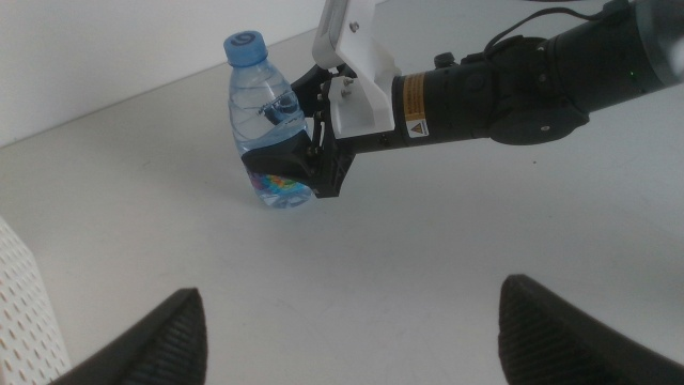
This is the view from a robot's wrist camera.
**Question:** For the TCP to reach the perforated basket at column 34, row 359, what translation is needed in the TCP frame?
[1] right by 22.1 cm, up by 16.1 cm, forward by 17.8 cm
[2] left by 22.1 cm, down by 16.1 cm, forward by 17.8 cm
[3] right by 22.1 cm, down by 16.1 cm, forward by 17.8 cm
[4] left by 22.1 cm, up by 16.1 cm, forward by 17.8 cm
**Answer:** [2]

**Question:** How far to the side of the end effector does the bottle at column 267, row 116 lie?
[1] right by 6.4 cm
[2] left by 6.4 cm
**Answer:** [2]

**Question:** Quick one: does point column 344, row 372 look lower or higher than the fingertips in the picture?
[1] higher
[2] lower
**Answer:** [2]

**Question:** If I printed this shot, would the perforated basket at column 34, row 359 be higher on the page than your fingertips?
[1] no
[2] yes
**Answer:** [1]

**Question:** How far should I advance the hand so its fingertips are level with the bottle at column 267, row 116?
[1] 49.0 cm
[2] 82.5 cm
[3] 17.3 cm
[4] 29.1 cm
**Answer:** [4]

